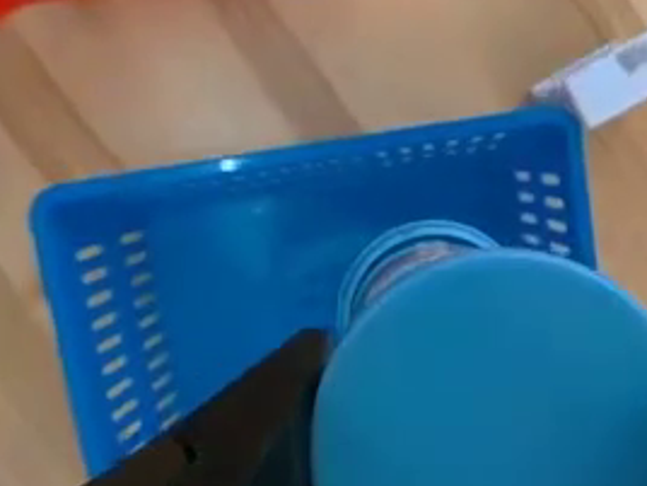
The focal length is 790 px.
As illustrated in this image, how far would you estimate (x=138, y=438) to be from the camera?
25.4cm

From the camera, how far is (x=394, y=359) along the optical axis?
85 mm

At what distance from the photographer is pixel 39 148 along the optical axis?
0.287 m

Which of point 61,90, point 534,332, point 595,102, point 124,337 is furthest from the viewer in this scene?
point 61,90

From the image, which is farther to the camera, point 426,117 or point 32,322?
point 32,322

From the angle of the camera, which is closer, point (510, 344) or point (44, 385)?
point (510, 344)

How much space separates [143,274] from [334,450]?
19.6cm

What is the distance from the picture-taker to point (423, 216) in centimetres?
27.1

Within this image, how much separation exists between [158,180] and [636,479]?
173 mm

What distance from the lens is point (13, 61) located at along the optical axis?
284 millimetres

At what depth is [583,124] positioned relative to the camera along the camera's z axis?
20.8 centimetres

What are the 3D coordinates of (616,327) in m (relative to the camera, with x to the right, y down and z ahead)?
(0.032, 0.009, 0.084)

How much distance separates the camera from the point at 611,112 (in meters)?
0.204

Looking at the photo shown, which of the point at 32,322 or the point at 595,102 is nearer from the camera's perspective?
the point at 595,102

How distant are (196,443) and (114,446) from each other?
182mm

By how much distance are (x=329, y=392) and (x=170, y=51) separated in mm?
212

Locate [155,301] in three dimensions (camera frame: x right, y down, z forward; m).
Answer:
(-0.056, 0.020, 0.277)

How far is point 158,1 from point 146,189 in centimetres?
7.5

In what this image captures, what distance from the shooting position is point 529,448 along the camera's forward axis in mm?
84

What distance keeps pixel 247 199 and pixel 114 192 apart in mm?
54

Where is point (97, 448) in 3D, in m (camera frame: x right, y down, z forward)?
(-0.064, 0.059, 0.237)

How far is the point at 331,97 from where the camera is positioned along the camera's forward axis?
272 mm

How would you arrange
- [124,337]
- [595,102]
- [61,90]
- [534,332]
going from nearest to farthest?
[534,332], [595,102], [124,337], [61,90]
